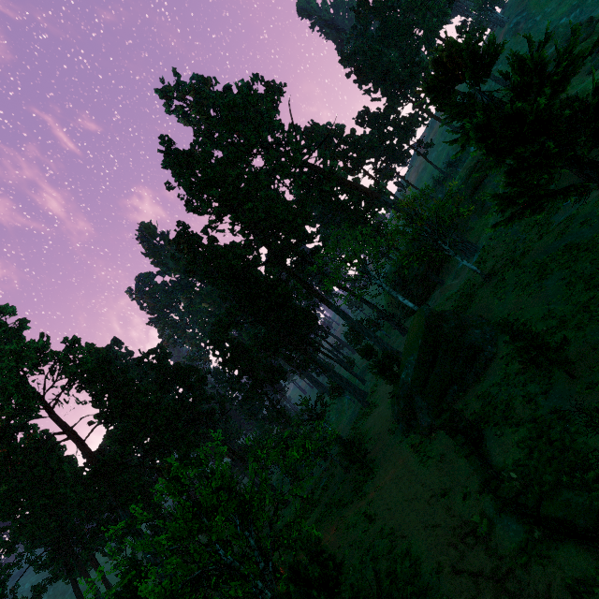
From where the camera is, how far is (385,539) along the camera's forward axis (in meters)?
15.8

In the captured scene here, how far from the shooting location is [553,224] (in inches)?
993

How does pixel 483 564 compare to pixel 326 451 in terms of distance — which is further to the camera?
pixel 326 451

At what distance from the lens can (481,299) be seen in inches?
934

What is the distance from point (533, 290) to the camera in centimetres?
1930

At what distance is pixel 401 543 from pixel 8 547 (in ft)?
169

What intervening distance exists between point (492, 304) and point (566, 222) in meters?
7.76

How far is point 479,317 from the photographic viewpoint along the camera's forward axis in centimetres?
2197

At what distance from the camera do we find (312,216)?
40.8 m

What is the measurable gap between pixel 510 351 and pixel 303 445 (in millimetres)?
23945

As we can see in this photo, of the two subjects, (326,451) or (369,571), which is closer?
(369,571)

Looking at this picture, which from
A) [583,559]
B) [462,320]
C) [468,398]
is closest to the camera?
[583,559]

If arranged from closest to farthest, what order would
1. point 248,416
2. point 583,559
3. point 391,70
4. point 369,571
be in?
point 583,559, point 369,571, point 391,70, point 248,416

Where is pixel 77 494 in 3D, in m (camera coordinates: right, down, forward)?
(-31.84, 27.96, 42.91)

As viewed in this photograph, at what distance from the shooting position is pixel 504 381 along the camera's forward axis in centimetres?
1662

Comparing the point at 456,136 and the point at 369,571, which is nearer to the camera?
the point at 369,571

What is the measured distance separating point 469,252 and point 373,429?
2400 cm

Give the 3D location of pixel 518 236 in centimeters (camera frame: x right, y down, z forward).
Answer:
(2239, -644, 3055)

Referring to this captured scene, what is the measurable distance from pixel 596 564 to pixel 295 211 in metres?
37.0

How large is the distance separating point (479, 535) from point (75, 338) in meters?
47.7

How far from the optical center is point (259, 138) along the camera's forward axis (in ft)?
138

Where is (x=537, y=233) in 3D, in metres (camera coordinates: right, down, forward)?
(21.47, -5.95, 27.00)

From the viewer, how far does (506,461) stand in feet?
40.5
